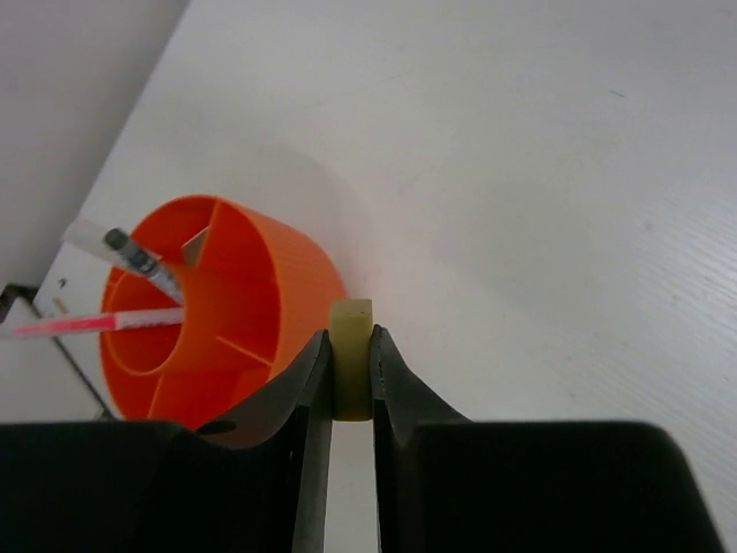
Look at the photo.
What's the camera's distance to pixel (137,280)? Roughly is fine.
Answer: 0.25 m
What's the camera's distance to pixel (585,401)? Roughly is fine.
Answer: 0.25 m
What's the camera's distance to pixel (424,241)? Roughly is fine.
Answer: 0.30 m
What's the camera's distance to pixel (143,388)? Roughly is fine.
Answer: 0.29 m
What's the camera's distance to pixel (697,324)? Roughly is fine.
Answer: 0.23 m
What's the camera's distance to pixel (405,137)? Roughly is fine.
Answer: 0.32 m
